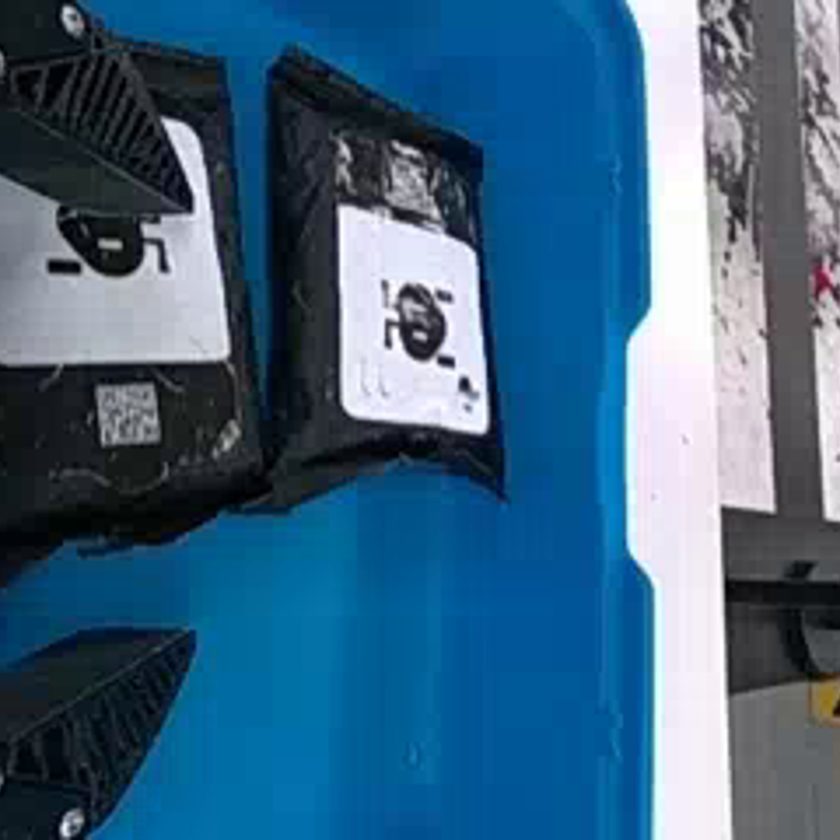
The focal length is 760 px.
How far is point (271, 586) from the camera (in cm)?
23.1
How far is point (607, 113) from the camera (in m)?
0.263
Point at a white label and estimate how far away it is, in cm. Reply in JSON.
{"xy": [96, 288], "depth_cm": 17.9}
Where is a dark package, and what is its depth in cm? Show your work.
Location: (386, 355)
Edge pixels: (383, 99), (383, 467)
Apparent span = 467 - 99 = 368 px
Physical span ~ 12.0 cm
Distance from the camera = focal length * physical span / apparent span = 760 * 12.0 / 368 = 24.8 cm
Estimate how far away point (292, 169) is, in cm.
23.5
